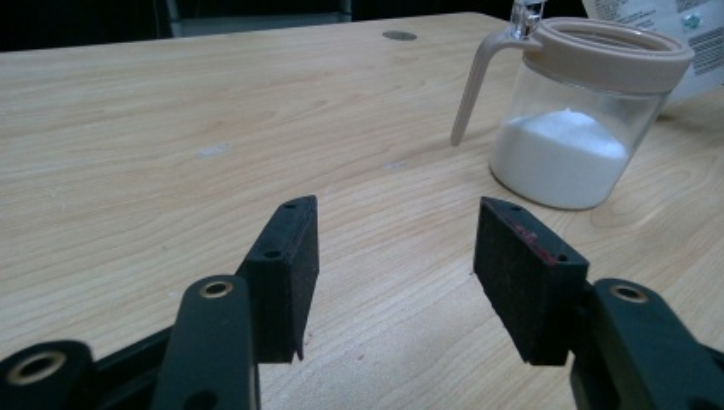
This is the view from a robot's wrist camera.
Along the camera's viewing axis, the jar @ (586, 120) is 196 millimetres out.
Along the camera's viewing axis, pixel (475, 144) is 289 millimetres out.
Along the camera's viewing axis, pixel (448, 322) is 161 millimetres out.
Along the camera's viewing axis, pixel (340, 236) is 198 millimetres out.
